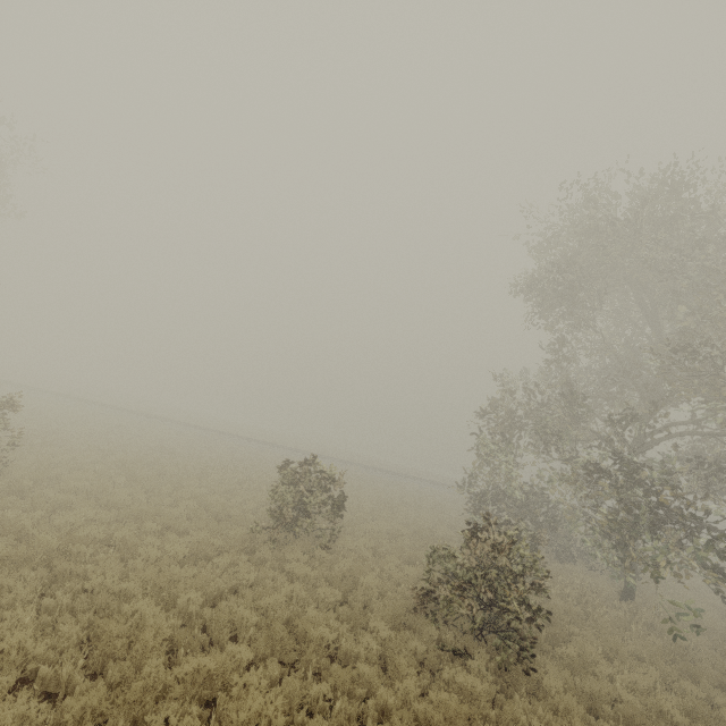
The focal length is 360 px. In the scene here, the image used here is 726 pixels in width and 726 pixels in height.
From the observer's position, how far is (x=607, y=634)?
1103cm

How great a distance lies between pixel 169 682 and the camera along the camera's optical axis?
5.60 metres

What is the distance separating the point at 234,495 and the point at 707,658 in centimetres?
1735

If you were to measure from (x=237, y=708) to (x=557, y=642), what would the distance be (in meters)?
9.32

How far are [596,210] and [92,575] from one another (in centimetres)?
2182

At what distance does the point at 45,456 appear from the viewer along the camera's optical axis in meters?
14.9

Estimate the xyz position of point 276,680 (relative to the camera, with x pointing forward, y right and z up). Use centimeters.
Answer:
(640, -153, -559)

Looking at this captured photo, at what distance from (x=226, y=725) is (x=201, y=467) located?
15.5m

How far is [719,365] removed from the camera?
12734 millimetres

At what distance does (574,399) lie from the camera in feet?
50.6

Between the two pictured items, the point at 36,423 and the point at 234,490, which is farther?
the point at 36,423

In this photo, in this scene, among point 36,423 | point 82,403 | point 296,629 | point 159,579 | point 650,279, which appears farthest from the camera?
point 82,403

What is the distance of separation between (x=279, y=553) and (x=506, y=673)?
6.64 metres

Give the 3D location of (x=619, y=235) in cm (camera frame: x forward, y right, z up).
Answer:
(1576, 1115, 554)

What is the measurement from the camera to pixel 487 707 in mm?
6797

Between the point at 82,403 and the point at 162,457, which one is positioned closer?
the point at 162,457

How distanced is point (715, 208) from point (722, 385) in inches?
258

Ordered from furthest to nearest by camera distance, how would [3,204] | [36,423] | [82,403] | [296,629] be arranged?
[82,403]
[3,204]
[36,423]
[296,629]

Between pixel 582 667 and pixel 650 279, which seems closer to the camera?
pixel 582 667

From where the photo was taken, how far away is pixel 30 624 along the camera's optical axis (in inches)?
233

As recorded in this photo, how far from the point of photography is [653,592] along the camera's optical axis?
18.7 meters

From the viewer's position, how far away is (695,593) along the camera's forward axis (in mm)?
19547

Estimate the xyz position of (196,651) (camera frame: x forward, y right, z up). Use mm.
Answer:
(6672, -3054, -5306)
